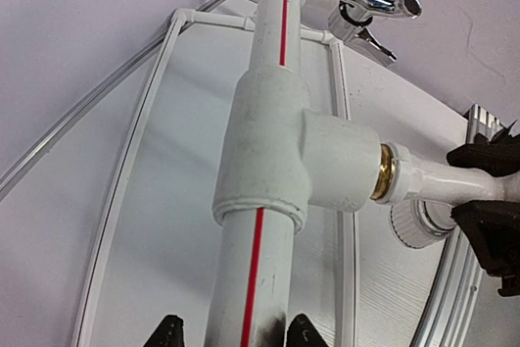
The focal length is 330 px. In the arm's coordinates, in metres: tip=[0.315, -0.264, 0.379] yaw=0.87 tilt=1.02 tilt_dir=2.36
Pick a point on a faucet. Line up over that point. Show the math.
Faucet: pixel (361, 4)
Going straight down, the gripper lands at: (240, 327)
Error right in the picture ≈ 0.092 m
Error up in the picture ≈ 0.207 m
Picture right, in the arm's axes = (cos(yaw), sin(yaw)) = (cos(0.87), sin(0.87)) = (0.645, 0.764)
Picture up, in the arm's axes = (-sin(yaw), cos(yaw)) = (-0.764, 0.645)
Move = error right × picture right + error up × picture up = 0.092 × (0.645, 0.764) + 0.207 × (-0.764, 0.645) = (-0.099, 0.204) m
New position = tip + move = (0.315, -0.264) + (-0.099, 0.204) = (0.216, -0.060) m
Length of the move = √((-0.099)² + 0.204²) = 0.227 m
Lined up to begin with (within 0.02 m)? 0.227 ≥ 0.02, so no
